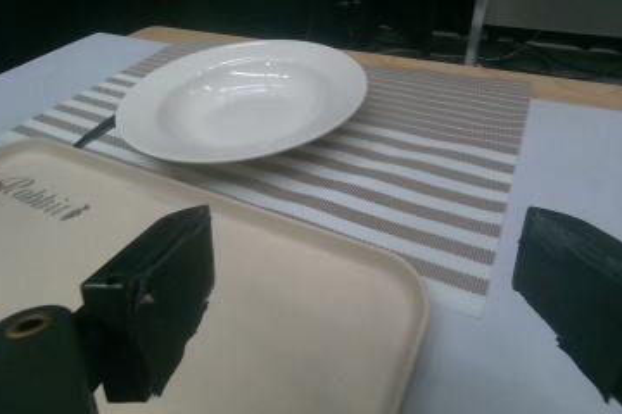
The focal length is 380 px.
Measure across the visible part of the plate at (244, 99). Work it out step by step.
Actual size ≈ 20.5 cm
Edges: (116, 124), (364, 79)
Size in the image = sqrt((364 - 116)^2 + (124 - 79)^2) = 252 px
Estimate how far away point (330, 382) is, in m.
0.17
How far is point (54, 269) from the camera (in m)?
0.23
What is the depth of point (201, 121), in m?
0.34
